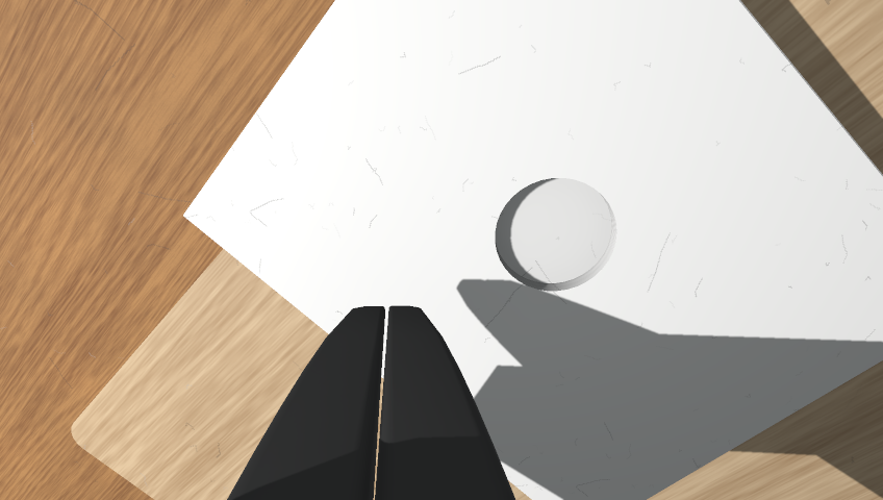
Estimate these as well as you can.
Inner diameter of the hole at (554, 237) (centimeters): 3.4
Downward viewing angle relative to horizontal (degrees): 69
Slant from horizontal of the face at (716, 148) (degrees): 0
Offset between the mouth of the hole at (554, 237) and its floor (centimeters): 0.6
